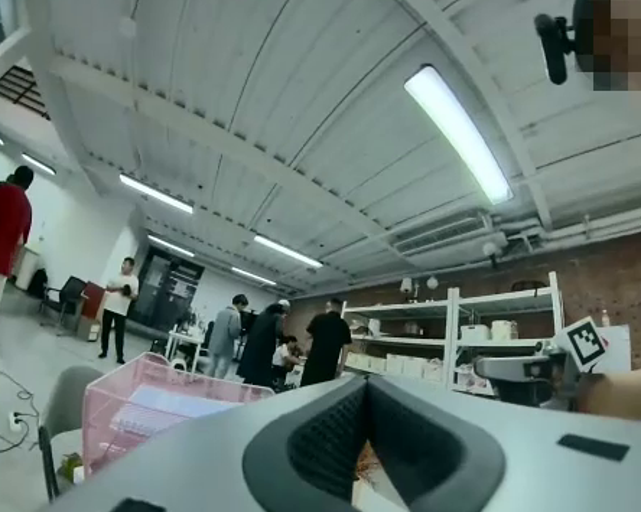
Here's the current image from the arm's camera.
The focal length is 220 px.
### Which of the point at x=285, y=372 and the point at x=500, y=276 is the camera farther from?
point at x=285, y=372

### How far does the camera sit from the point at x=465, y=231 (m)? Number only.
2.12

### Find the depth of the point at x=491, y=286. Measure in m. Number only.
2.17

### Tell me how far into the scene the point at x=526, y=117 sits, measured from the camera. Measure in m. Number only.
1.05

### Find the depth of the point at x=373, y=325. Measure in m. Number only.
2.88

### In three-dimensional space, how far apart are the point at x=500, y=276 and the point at x=181, y=266 (m)? Number only.
6.69

### Please report the distance between the lens and the point at x=181, y=266. Measure in m. Number only.
5.40

